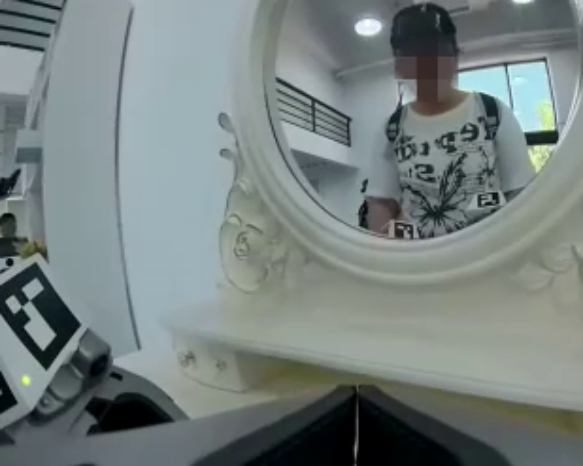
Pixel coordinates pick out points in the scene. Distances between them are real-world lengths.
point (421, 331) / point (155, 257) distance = 29.6 inches
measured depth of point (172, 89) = 27.5 inches
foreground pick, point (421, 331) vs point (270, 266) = point (421, 331)
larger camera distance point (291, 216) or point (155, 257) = point (155, 257)
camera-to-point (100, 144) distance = 37.0 inches
